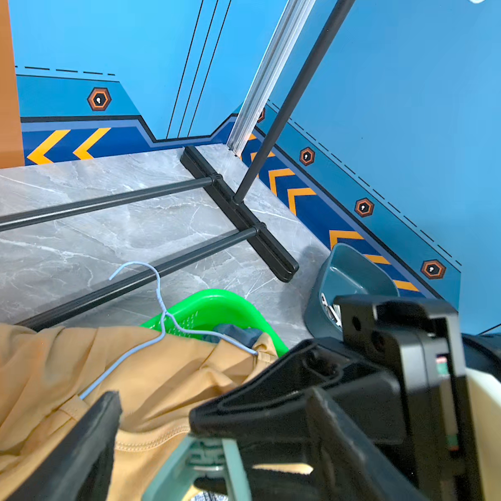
> Report the horizontal and vertical correction that brings the gripper in line with the mustard cloth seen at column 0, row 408.
Left: 15.3 cm, then down: 9.8 cm.
> What's the remaining forward stroke to the mustard cloth?
6.6 cm.
